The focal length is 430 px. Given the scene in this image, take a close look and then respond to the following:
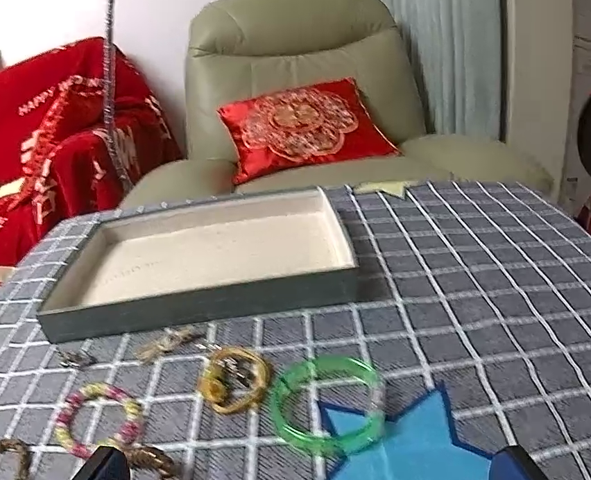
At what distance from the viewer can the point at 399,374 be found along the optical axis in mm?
276

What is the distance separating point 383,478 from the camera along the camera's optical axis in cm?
20.3

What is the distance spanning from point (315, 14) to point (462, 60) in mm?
511

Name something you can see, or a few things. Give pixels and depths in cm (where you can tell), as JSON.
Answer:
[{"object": "yellow ring", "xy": [237, 387]}, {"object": "pink-and-yellow bead bracelet", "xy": [98, 417]}, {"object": "braided brown bracelet", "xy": [5, 470]}, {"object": "green bangle", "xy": [327, 407]}, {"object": "empty tray", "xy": [207, 311], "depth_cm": 34.7}, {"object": "green armchair", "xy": [297, 85], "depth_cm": 133.0}]

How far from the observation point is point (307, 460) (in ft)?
0.723

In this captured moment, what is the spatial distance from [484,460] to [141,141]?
4.838ft

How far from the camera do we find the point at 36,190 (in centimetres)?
98.7

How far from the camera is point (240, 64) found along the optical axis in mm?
1351

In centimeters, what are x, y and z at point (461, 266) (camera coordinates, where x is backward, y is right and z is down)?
(-39.9, 16.3, 2.2)

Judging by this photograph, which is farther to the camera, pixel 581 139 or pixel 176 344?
pixel 581 139

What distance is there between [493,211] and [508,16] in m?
0.960

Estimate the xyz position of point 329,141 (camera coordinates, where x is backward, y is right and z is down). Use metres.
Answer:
(-1.077, 0.085, -0.256)

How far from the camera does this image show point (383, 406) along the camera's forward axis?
0.242 meters

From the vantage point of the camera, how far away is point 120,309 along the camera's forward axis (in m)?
0.338

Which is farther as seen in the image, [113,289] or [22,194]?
[22,194]

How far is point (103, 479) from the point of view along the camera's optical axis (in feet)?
0.268

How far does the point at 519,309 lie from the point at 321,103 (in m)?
0.959
